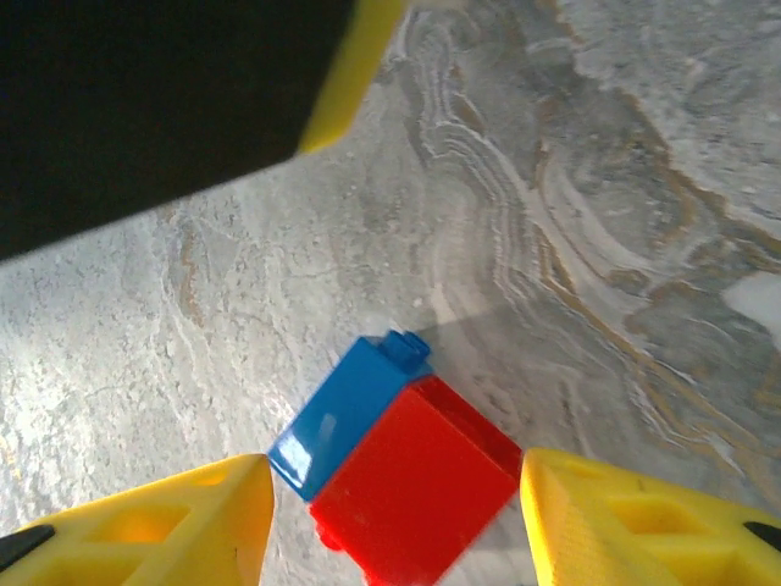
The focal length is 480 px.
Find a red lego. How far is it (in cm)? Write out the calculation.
Pixel: (416, 495)
Edges: (360, 442), (472, 540)
Size in pixels = √((472 − 360)² + (540 − 442)²) = 149 px
Physical size ≈ 3.1 cm
Depth = focal length × physical size ÷ size in pixels = 480 × 3.1 ÷ 149 = 10.0 cm
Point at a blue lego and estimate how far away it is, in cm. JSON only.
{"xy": [348, 416], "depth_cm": 10.8}
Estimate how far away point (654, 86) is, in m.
0.127
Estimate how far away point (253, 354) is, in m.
0.151
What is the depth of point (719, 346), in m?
0.117
